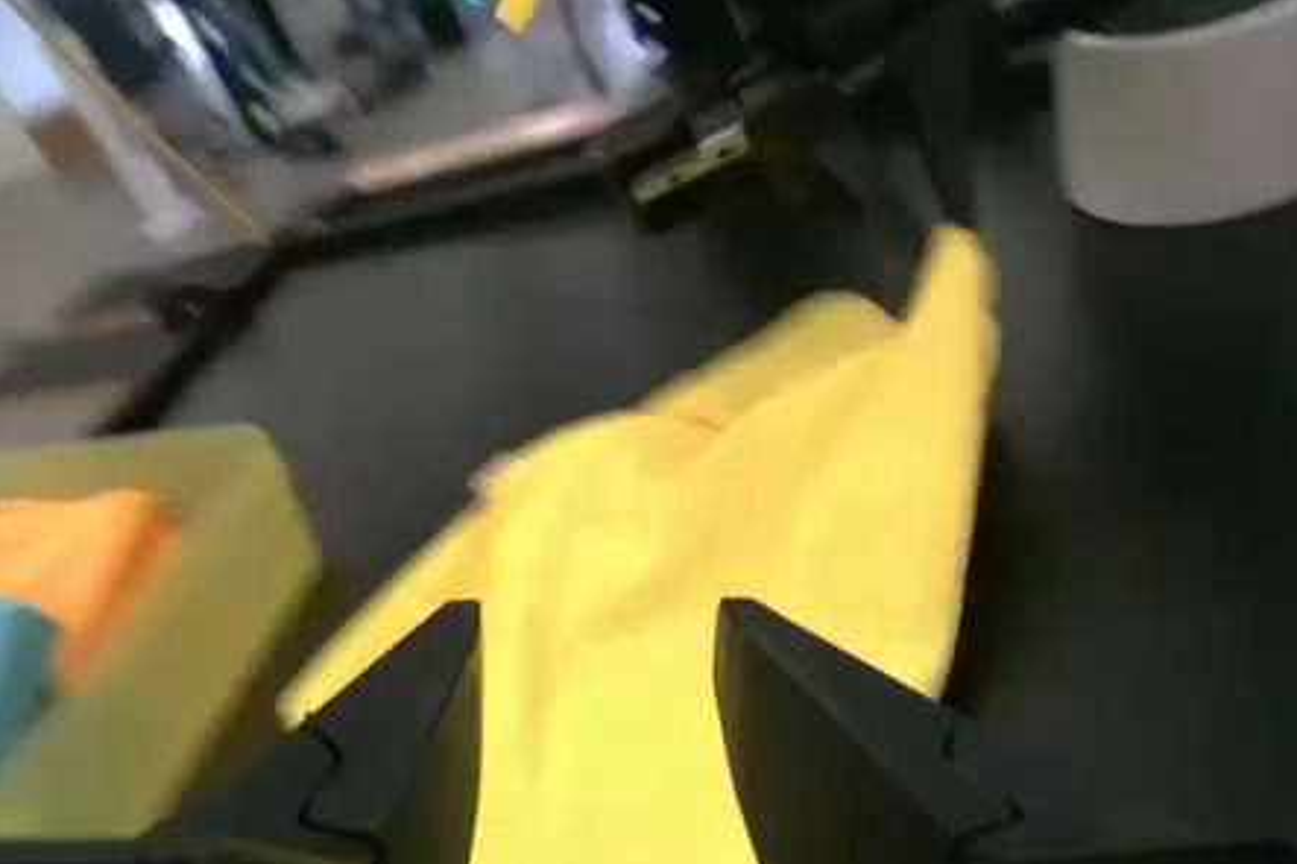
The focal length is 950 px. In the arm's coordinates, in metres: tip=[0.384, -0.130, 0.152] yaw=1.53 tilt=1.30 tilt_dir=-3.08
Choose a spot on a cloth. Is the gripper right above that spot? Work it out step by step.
Cloth: at (748, 534)
Where the gripper would land: below the picture
Gap right in the picture ≈ 0.022 m
Gap up in the picture ≈ 0.171 m
Picture right, in the arm's axes = (cos(yaw), sin(yaw)) = (cos(1.53), sin(1.53)) = (0.041, 0.999)
Picture up, in the arm's axes = (-sin(yaw), cos(yaw)) = (-0.999, 0.041)
Move = gap right * picture right + gap up * picture up = 0.022 * (0.041, 0.999) + 0.171 * (-0.999, 0.041) = (-0.170, 0.029) m
Goal = tip + move = (0.384, -0.130) + (-0.170, 0.029) = (0.214, -0.101) m
Length of the move = sqrt((-0.170)^2 + 0.029^2) = 0.172 m
Lined up (within 0.02 m)? 0.172 >= 0.02, so no
